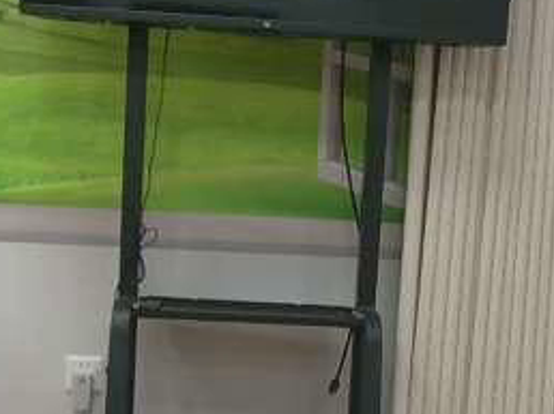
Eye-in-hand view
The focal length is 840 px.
<question>Please determine how far apart the surface at (518, 344) and the surface at (213, 54) are.</question>
<answer>0.9 m</answer>
<question>Camera-to-surface at (213, 54) range?</question>
<answer>1.9 m</answer>
<question>Camera-to-surface at (518, 344) range?</question>
<answer>1.8 m</answer>
<question>What's the distance from my viewpoint to the surface at (44, 264)?</question>
<answer>1.9 m</answer>
<question>Camera distance of the surface at (22, 146)?</question>
<answer>1.9 m</answer>
